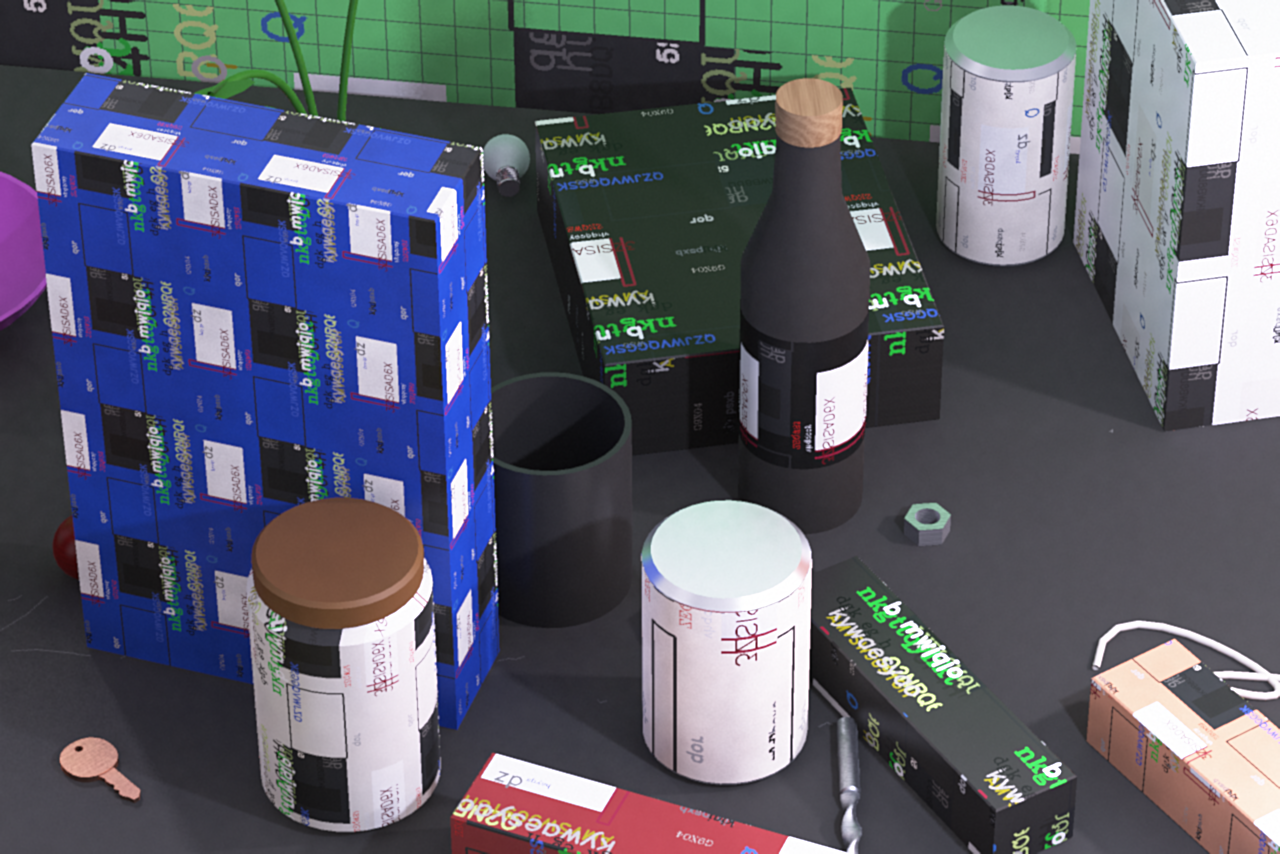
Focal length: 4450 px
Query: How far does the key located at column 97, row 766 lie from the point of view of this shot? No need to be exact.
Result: 7 feet, roughly.
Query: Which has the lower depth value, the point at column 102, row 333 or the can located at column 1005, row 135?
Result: Pretty sure it's the point at column 102, row 333.
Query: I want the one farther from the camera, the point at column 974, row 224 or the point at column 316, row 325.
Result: The point at column 974, row 224, it's more distant.
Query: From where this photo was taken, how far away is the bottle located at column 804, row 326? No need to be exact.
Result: The depth is 7 feet.
